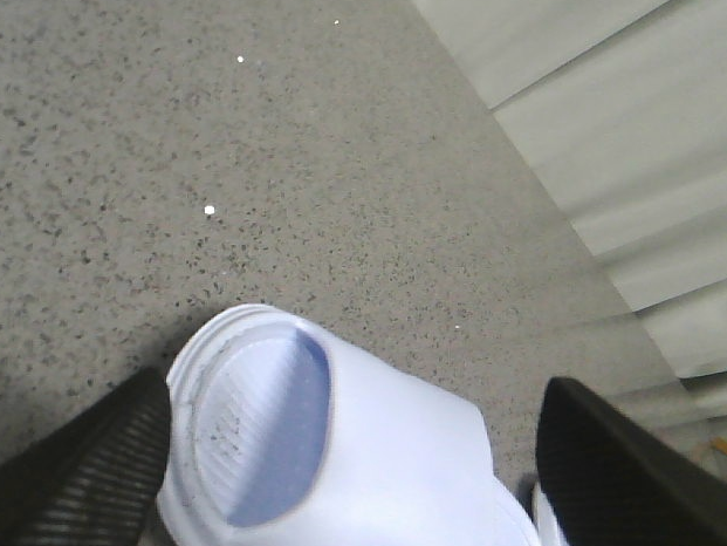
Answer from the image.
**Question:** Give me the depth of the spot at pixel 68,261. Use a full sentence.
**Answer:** The spot at pixel 68,261 lies at roughly 0.183 metres from the camera.

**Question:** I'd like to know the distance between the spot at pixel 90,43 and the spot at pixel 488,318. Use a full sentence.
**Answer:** The distance from the spot at pixel 90,43 to the spot at pixel 488,318 is 0.304 metres.

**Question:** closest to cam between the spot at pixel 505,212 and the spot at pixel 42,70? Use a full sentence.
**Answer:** Looking at the spot at pixel 505,212 and the spot at pixel 42,70, what sits nearer the lens is the spot at pixel 42,70.

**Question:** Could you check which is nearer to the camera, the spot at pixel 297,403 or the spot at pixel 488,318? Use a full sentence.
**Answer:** Of the two, the spot at pixel 297,403 and the spot at pixel 488,318, the one nearest the camera is the spot at pixel 297,403.

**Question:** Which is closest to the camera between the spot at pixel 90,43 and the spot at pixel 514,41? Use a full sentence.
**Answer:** Of the spot at pixel 90,43 and the spot at pixel 514,41, the one in front from the camera's view is the spot at pixel 90,43.

